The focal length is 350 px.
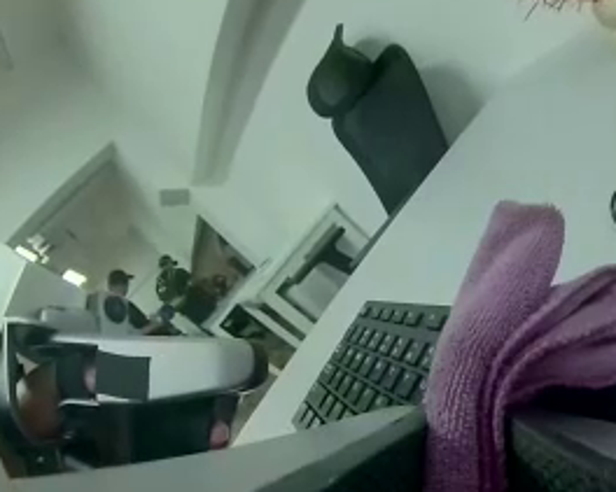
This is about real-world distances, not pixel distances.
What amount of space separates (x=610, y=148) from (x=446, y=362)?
0.763 ft

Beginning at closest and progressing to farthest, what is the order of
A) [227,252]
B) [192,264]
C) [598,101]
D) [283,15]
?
[598,101] → [283,15] → [227,252] → [192,264]

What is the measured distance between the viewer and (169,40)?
1502mm

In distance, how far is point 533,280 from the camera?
0.087 m

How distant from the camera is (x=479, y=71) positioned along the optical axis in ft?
2.542

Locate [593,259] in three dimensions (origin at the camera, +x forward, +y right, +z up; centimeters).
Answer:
(14.0, 14.4, -0.9)

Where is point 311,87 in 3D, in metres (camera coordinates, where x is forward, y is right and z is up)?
(1.141, -0.013, 0.511)

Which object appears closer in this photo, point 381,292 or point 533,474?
point 533,474

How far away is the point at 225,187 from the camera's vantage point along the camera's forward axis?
2685mm

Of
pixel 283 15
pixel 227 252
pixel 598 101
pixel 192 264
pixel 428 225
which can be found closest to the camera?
pixel 598 101

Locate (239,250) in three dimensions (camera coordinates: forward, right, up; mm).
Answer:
(3144, -571, -39)

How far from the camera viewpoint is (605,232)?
145 millimetres

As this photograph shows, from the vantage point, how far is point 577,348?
7.8 centimetres

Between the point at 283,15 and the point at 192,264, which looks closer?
the point at 283,15

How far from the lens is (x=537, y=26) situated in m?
0.586

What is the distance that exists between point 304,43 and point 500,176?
3.494 ft

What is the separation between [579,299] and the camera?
79 mm

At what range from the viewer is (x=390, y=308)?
0.881 ft

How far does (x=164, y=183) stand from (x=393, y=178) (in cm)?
208.0

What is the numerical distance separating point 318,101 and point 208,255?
293.1 cm

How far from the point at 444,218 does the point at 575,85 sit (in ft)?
0.849

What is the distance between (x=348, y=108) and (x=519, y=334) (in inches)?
43.98

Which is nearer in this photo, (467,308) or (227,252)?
(467,308)
